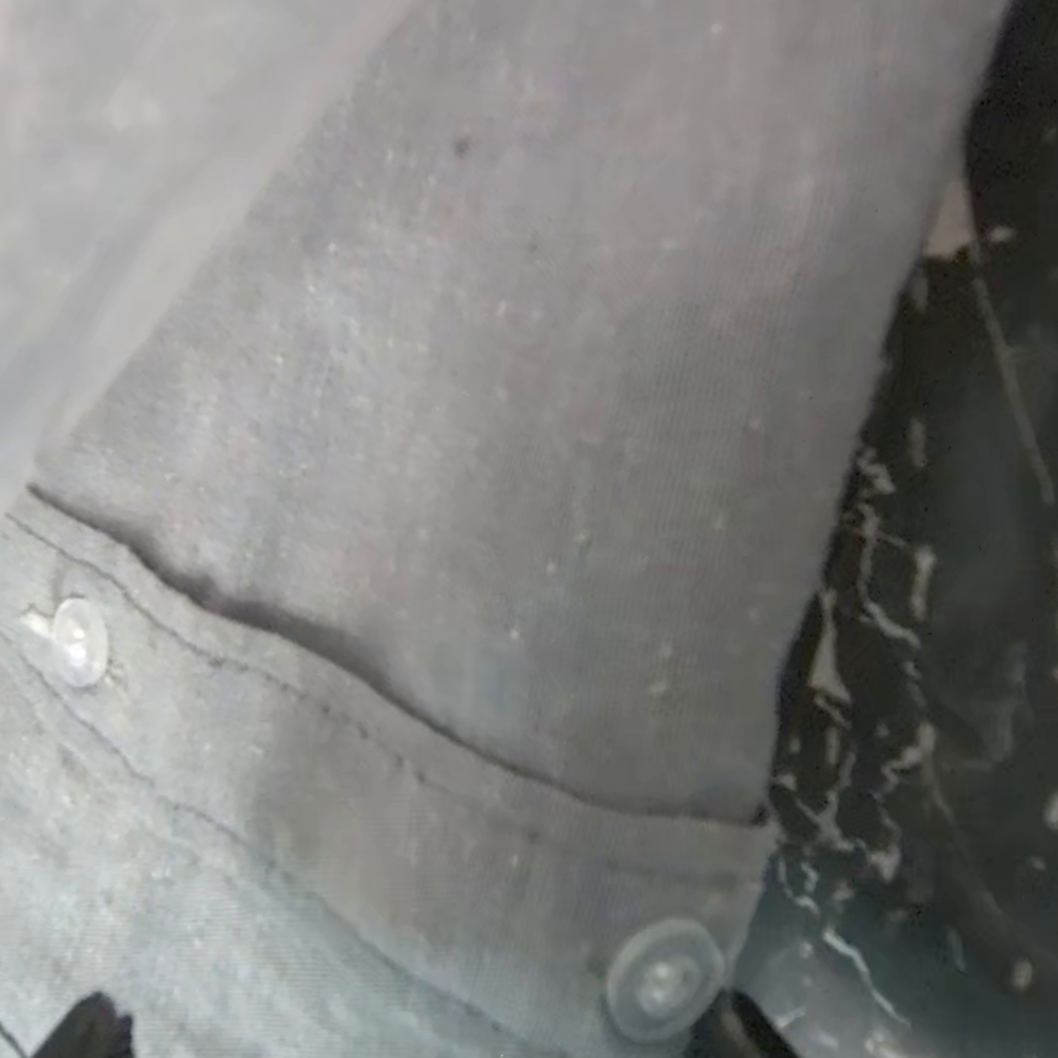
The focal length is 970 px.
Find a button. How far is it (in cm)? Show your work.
Pixel: (665, 976)
Opposite edges: (615, 1027), (709, 934)
Span in the image = sqrt((709 - 615)^2 + (1027 - 934)^2) = 132 px
Actual span ≈ 1.2 cm
Distance = focal length * actual span / span in the image = 970 * 1.2 / 132 = 8.8 cm
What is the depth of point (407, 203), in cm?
10.4
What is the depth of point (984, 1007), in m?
0.10
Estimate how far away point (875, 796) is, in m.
0.10
